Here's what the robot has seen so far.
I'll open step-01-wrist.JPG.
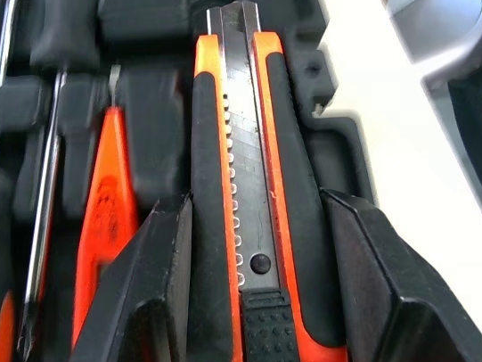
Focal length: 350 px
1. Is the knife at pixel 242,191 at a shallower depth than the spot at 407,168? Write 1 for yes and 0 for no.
1
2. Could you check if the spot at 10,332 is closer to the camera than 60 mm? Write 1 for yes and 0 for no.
0
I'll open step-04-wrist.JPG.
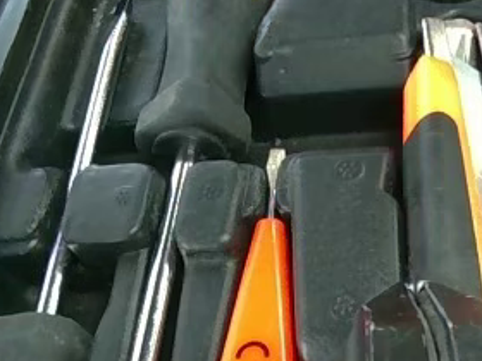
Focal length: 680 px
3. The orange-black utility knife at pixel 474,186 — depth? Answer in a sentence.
I'd estimate 122 mm.
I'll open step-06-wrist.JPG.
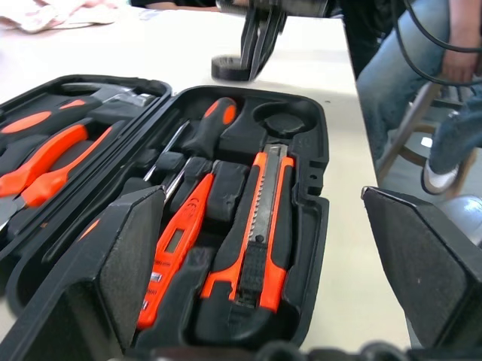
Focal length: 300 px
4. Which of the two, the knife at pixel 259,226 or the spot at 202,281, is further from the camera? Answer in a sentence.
The knife at pixel 259,226 sits farther back.
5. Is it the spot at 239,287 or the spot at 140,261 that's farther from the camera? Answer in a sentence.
That would be the spot at 239,287.
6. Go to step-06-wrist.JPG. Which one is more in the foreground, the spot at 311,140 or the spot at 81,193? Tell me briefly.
Looks like the spot at 81,193.
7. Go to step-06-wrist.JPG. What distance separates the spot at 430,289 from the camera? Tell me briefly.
68 mm from the camera.
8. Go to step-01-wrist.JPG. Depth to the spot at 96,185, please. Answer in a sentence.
Its depth is about 108 mm.
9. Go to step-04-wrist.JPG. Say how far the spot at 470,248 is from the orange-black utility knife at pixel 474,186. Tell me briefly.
~15 mm
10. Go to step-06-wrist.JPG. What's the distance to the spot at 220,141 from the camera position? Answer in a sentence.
The depth is 243 mm.
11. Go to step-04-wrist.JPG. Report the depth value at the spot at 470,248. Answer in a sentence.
It's about 113 mm away.
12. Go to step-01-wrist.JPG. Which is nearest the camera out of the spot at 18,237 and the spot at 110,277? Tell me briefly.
The spot at 110,277, I think.
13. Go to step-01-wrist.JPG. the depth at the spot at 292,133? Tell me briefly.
About 100 mm from the camera.
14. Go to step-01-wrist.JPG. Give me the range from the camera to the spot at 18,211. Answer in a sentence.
That's 109 mm.
